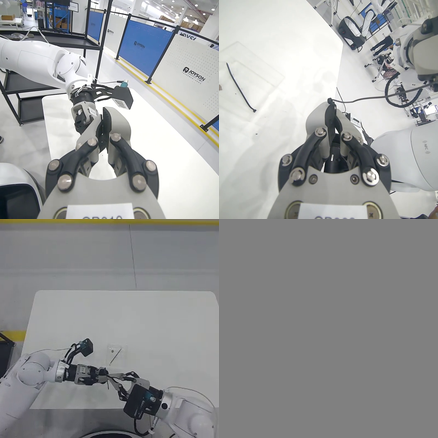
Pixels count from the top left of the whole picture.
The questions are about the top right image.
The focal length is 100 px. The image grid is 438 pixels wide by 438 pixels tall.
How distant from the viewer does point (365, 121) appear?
5.795 feet

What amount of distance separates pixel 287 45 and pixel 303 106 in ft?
0.609

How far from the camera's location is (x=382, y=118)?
90.06 inches

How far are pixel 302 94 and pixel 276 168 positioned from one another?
0.562 feet

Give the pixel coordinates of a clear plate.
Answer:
(265, 70)

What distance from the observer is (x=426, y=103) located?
414.0cm

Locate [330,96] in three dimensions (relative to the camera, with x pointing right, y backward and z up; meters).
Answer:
(0.007, -0.332, 0.045)

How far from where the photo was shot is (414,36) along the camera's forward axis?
0.122 meters

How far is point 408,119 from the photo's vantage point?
12.268 ft

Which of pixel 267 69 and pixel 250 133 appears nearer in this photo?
pixel 250 133

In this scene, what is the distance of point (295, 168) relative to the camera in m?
0.063

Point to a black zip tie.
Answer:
[329, 101]

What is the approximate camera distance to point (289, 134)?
206 mm

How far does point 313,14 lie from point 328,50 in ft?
0.658

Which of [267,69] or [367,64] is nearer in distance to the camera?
[267,69]

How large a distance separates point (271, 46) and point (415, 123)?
5.738m

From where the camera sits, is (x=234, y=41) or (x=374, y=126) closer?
(x=234, y=41)

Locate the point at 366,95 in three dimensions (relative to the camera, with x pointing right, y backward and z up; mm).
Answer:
(832, -2133, 303)

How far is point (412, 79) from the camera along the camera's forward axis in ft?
0.672
